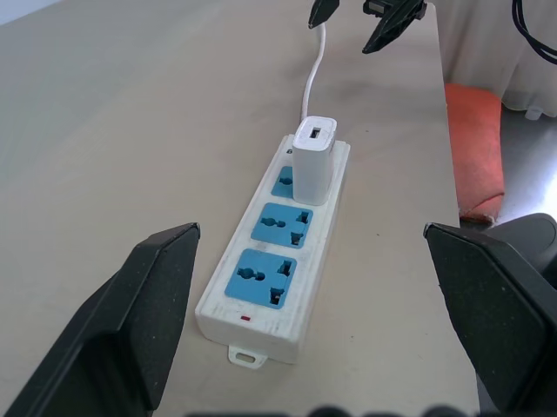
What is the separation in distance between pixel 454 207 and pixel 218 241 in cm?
18.7

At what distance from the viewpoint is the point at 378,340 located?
20.0cm

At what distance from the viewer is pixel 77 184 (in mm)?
309

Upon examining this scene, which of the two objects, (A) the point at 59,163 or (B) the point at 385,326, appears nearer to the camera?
(B) the point at 385,326

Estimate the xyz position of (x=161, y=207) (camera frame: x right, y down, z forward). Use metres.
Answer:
(-0.096, -0.003, 0.285)

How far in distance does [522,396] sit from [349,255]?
179 millimetres

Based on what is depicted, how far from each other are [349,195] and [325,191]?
2.57 inches

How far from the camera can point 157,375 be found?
71 mm

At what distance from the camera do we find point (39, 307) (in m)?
0.223

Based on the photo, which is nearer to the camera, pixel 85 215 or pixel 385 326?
pixel 385 326

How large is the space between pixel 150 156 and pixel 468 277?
31.1 centimetres

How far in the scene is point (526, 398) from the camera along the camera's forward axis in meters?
0.064

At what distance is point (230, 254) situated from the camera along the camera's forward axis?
208mm

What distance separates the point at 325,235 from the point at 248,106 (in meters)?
0.233

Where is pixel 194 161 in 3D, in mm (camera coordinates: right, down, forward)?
(-79, -47, 326)

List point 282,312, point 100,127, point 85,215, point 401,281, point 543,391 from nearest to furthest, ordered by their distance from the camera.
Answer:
point 543,391 < point 282,312 < point 401,281 < point 85,215 < point 100,127

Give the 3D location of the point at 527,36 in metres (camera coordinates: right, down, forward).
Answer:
(0.251, -0.176, 0.339)

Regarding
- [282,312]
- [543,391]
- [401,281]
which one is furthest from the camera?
[401,281]

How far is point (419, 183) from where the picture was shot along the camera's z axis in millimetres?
292

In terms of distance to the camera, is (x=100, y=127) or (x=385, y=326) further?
(x=100, y=127)

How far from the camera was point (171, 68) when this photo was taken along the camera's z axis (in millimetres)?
477

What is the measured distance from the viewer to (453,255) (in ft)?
0.282

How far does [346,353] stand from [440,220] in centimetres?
13.0
